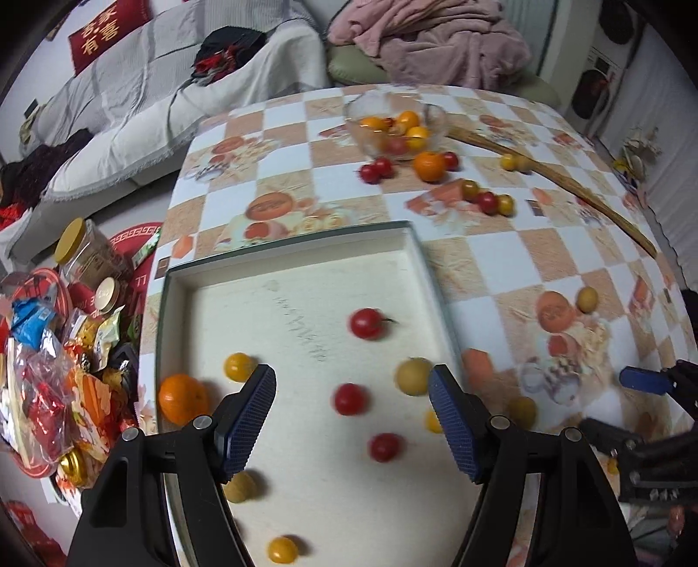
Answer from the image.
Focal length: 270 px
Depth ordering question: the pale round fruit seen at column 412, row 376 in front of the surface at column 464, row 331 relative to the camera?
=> yes
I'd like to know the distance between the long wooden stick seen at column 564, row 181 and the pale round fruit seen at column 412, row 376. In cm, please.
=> 36.1 cm
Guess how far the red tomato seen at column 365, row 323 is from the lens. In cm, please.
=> 18.0 cm
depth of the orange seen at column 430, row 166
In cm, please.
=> 24.7 cm
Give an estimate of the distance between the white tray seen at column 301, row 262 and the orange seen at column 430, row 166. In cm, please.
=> 16.5 cm
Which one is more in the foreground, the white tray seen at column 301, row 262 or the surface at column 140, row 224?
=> the white tray seen at column 301, row 262
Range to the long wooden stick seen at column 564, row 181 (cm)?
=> 26.9 cm
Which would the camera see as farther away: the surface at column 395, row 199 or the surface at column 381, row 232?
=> the surface at column 395, row 199
